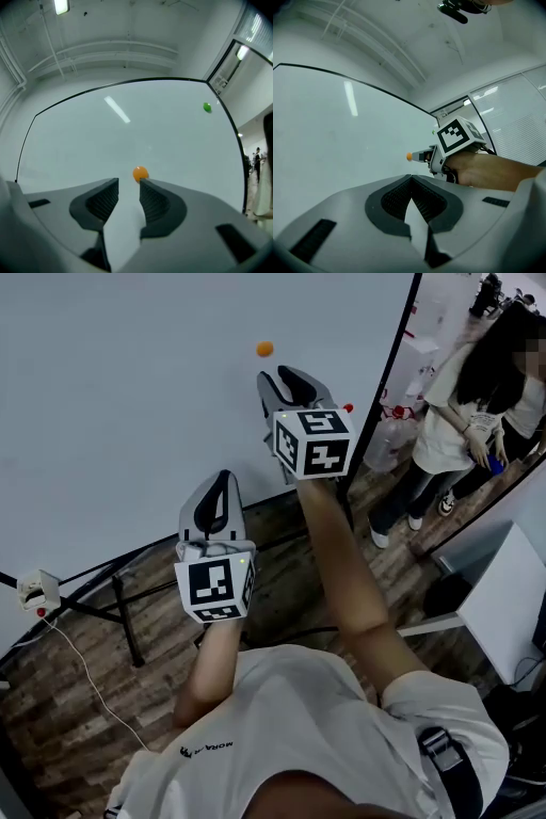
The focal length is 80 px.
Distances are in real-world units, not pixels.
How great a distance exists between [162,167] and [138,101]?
197 mm

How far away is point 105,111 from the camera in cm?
24.0

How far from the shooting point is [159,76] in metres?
1.597

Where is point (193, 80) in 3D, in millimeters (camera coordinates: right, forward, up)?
(248, 266, 233)

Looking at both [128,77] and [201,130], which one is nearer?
[201,130]

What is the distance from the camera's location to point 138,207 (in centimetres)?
13.2

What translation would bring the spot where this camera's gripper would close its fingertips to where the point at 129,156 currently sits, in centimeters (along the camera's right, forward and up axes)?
(0.3, 7.2, 0.8)

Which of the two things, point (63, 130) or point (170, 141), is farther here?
point (63, 130)

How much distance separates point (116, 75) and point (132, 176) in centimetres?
185.8

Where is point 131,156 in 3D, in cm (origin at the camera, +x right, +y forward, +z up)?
(-1.2, 17.7, -4.5)

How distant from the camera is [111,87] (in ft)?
0.954

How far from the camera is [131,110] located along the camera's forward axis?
0.751 feet

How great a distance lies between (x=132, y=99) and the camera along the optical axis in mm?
247

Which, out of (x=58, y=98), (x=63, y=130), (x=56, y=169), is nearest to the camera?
(x=56, y=169)

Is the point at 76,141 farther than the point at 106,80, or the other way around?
the point at 106,80

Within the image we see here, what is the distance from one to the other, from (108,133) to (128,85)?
0.703ft

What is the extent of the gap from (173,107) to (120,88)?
0.202 meters

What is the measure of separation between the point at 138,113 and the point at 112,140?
0.339 ft

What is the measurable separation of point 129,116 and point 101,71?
1.978 meters

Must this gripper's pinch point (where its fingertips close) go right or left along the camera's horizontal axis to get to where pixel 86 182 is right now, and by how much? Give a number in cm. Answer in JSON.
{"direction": "left", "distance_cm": 10.4}

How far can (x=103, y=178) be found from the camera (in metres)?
0.162

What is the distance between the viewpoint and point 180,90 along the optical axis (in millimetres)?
245

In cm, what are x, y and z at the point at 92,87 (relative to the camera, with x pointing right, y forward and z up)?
(-76.6, 117.2, 88.6)

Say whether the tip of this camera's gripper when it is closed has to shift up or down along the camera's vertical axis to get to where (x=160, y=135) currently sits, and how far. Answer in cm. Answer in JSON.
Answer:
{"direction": "up", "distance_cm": 5.5}

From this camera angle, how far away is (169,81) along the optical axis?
0.269 metres

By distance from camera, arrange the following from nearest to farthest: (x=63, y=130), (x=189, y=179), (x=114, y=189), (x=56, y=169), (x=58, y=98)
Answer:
1. (x=114, y=189)
2. (x=189, y=179)
3. (x=56, y=169)
4. (x=63, y=130)
5. (x=58, y=98)

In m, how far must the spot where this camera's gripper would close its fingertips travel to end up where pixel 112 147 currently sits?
0.096
